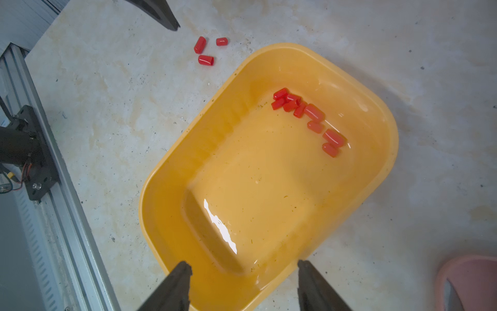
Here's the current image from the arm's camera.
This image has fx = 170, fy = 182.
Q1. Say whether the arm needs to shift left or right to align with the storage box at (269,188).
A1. right

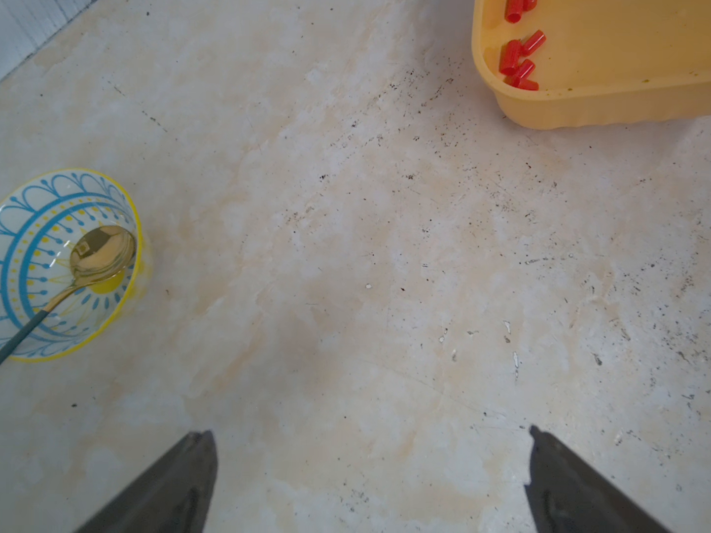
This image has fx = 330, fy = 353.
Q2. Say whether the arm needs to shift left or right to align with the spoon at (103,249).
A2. left

